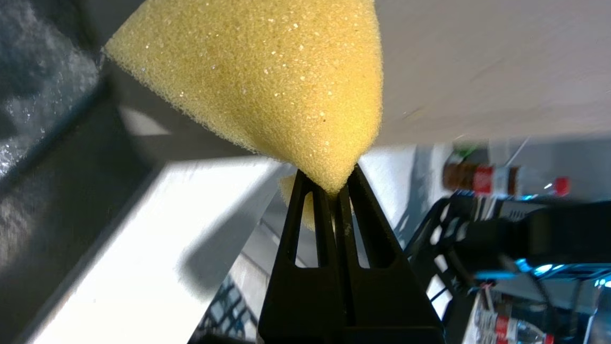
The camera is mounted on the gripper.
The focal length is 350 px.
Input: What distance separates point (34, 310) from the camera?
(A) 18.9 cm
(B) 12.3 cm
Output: (A) 18.9 cm
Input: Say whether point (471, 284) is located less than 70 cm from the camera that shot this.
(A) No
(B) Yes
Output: (B) Yes
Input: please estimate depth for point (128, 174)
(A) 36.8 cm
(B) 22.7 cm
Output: (B) 22.7 cm
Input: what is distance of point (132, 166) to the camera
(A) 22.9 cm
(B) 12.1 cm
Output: (A) 22.9 cm
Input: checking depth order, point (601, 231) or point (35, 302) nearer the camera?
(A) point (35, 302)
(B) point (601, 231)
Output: (A) point (35, 302)
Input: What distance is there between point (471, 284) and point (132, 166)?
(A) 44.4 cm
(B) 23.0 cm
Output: (A) 44.4 cm
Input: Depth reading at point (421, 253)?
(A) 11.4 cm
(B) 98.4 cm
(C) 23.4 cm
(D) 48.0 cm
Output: (D) 48.0 cm
